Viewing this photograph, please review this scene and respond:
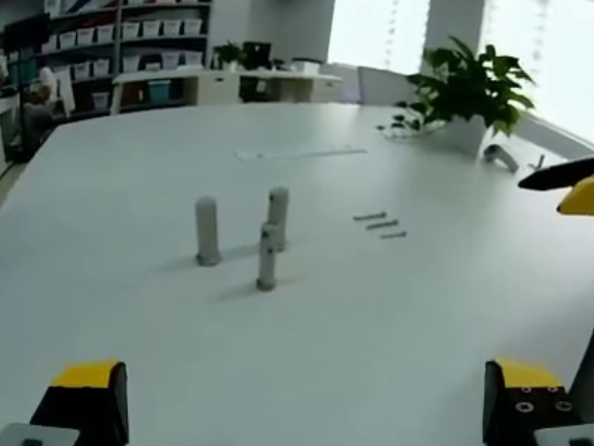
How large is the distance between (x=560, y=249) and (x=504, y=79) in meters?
0.607

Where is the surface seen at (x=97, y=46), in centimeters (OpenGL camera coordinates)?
(-321.3, 284.3, -368.9)

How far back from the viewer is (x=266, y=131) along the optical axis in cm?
75.0

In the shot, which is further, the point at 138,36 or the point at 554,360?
the point at 138,36

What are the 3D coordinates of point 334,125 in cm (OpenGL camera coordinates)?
(11.2, 28.8, -89.1)

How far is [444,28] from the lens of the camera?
2.315m

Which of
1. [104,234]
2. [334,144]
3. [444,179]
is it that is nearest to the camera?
[104,234]

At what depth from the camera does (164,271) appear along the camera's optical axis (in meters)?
0.282

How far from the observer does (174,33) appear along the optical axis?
406.1 cm

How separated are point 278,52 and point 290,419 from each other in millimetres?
6029

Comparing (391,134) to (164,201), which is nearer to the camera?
(164,201)

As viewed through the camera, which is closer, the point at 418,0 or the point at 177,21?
the point at 418,0

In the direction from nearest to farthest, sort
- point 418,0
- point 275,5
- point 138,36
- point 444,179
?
point 444,179 < point 418,0 < point 138,36 < point 275,5

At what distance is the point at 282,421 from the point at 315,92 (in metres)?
3.387

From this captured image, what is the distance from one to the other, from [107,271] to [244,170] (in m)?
0.302

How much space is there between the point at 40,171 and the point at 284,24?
562.8cm

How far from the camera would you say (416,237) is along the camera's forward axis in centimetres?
38.3

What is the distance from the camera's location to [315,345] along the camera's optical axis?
8.99 inches

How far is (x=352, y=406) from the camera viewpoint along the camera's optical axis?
0.183 m

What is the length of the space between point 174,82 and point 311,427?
521.4cm

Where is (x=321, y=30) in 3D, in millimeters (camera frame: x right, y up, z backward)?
(363, 2905, -4084)

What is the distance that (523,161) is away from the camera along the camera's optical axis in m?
0.951

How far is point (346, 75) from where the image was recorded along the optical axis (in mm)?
3798
